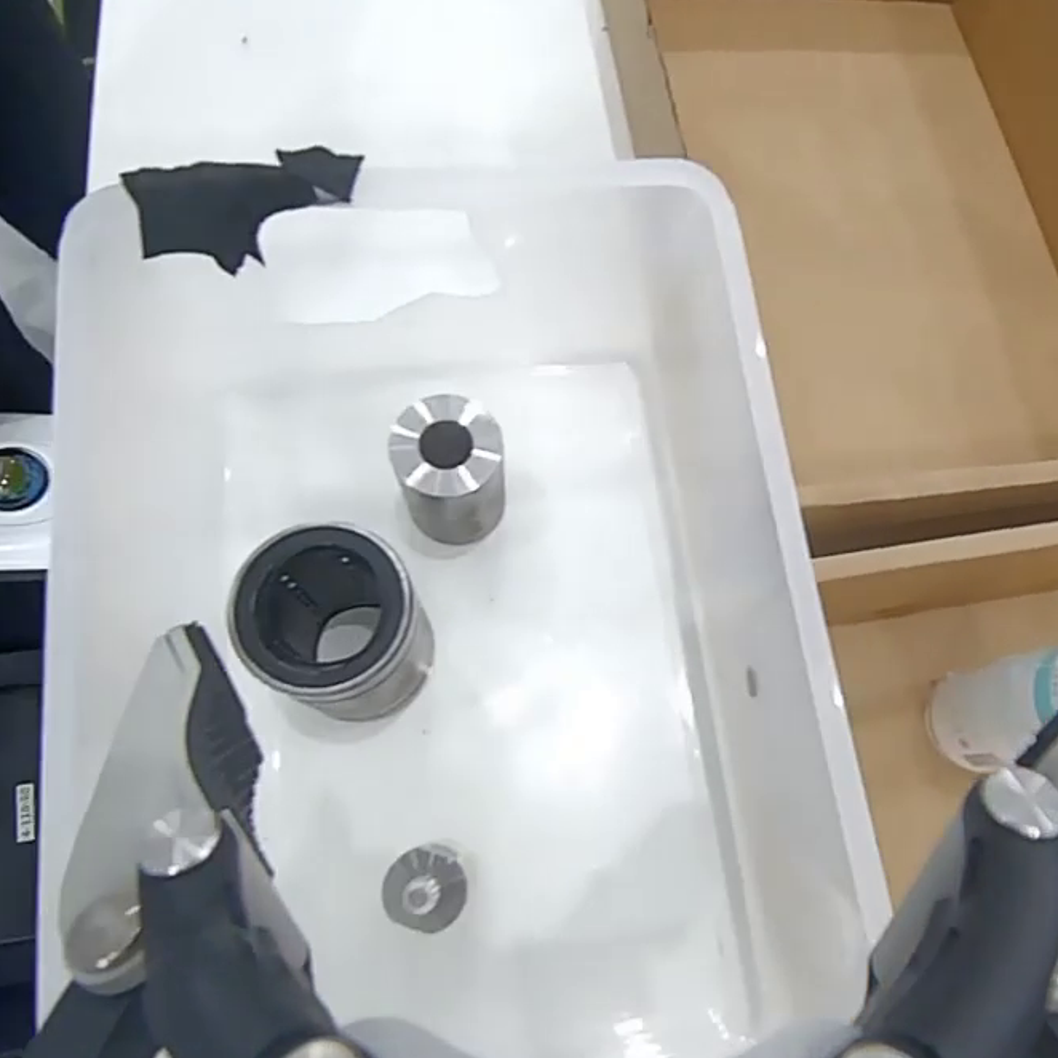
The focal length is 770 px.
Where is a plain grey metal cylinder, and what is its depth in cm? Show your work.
Location: (445, 446)
Edge pixels: (393, 469), (504, 469)
Apparent size = 504 - 393 = 111 px
Real size ≈ 3.6 cm
Depth = focal length * real size / apparent size = 770 * 3.6 / 111 = 25.0 cm
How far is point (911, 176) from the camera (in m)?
0.372
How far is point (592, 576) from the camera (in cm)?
30.0
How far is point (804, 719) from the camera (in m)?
0.205
